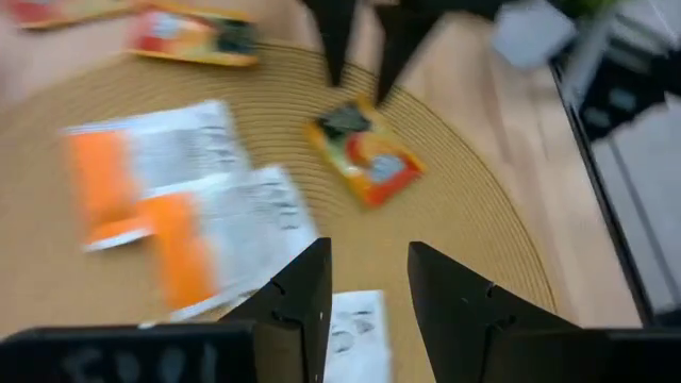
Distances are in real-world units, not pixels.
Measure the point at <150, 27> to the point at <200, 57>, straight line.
4.0cm.
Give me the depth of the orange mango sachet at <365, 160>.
24.3cm.
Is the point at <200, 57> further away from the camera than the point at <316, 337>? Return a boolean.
True
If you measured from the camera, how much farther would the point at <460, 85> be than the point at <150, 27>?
9.5cm.
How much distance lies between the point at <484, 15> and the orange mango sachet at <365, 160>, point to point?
29.6cm.
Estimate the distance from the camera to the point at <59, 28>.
21.1cm.
